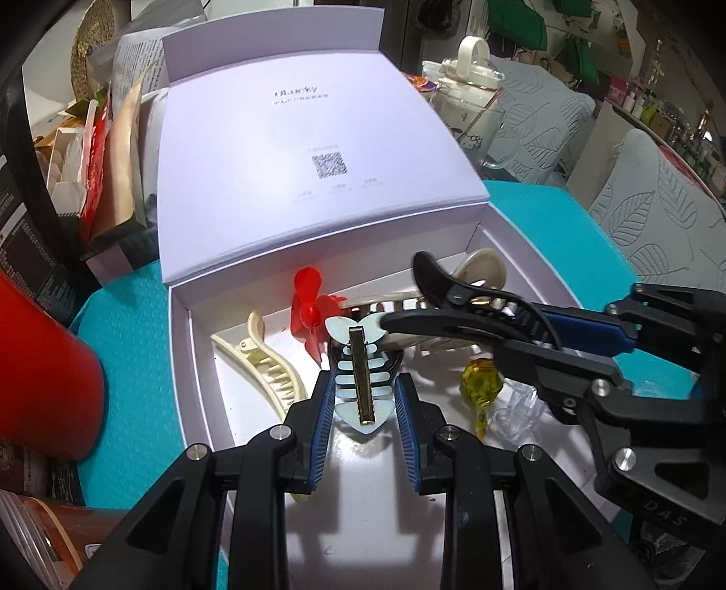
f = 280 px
Query: Is it point x=240, y=96 or point x=400, y=325 that's closer to the camera?
Result: point x=400, y=325
Query: Which one is farther, camera-wise: point x=369, y=303 or point x=172, y=362?
Result: point x=369, y=303
Query: Report the depth value at point x=137, y=338. Use cm.
Result: 15.8
Query: What's the camera's distance to point x=571, y=154 (cm)?
Result: 118.6
Query: How far does the camera sit from point x=318, y=230 (cm)?
Result: 14.5
